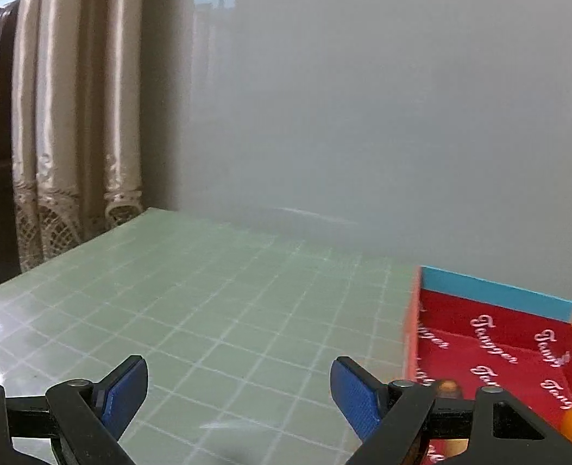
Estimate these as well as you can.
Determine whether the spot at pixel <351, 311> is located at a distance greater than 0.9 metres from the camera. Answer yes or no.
no

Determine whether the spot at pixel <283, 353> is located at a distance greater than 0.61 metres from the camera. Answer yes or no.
no

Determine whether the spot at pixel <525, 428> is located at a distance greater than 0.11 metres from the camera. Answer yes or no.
no

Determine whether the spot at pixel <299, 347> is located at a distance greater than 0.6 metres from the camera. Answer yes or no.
no

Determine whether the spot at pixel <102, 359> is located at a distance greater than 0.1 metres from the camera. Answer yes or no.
yes

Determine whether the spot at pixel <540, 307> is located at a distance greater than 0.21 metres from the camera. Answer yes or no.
yes

